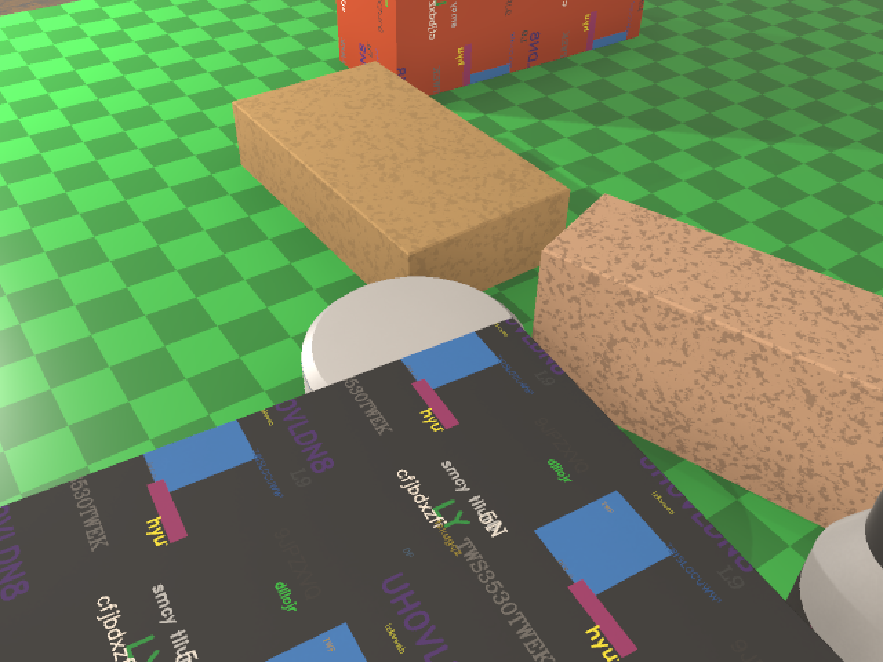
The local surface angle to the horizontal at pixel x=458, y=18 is 90°.
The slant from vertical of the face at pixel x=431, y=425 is 90°.
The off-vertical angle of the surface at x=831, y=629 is 1°.
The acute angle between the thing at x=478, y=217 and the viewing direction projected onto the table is 37°.
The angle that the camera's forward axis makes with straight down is 49°.
